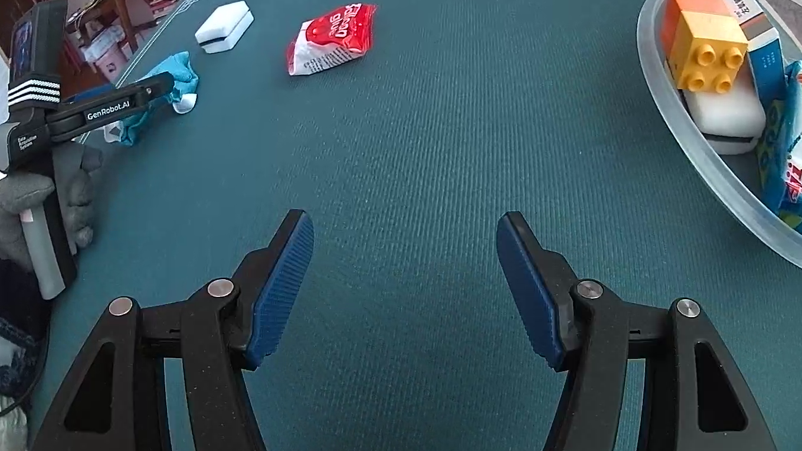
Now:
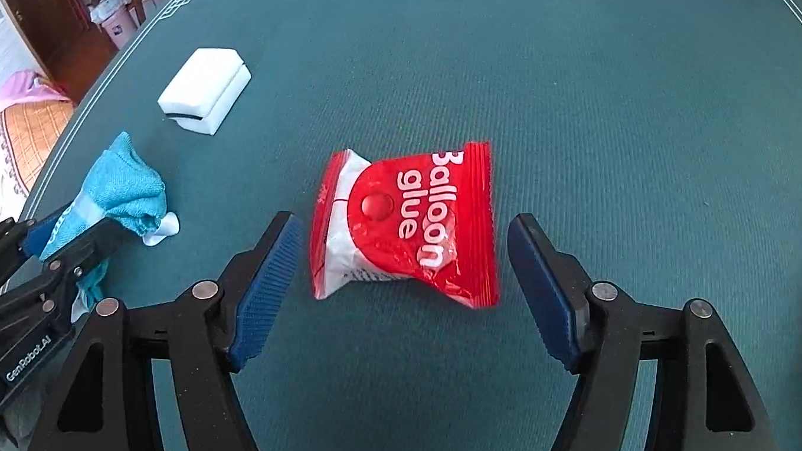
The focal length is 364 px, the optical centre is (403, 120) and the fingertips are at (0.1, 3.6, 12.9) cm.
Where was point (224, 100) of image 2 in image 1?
[239, 27]
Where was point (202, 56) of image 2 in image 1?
[221, 10]
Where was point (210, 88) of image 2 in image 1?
[230, 20]
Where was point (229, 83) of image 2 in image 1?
[241, 19]
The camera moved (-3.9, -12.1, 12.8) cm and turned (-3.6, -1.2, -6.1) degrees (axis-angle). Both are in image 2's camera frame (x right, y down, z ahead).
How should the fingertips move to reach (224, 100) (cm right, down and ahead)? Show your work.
Match in image 1: (239, 27)
Lens distortion: too large to triangulate
Depth ≈ 21.0 cm
Right of the camera ≈ -11.3 cm
Down from the camera ≈ -1.3 cm
From the fingertips = (right, down, depth) - fingertips = (-11.3, -1.3, 21.0) - (0.1, 3.6, 12.9) = (-11.4, -4.9, 8.1) cm
Is that point where the fingertips would close? no
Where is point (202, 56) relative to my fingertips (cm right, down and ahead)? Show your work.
Match in image 1: (221, 10)
Lens distortion: too large to triangulate
Depth ≈ 21.7 cm
Right of the camera ≈ -13.6 cm
Down from the camera ≈ -4.4 cm
From the fingertips = (right, down, depth) - fingertips = (-13.6, -4.4, 21.7) - (0.1, 3.6, 12.9) = (-13.7, -8.0, 8.8) cm
Is that point where the fingertips would close? no
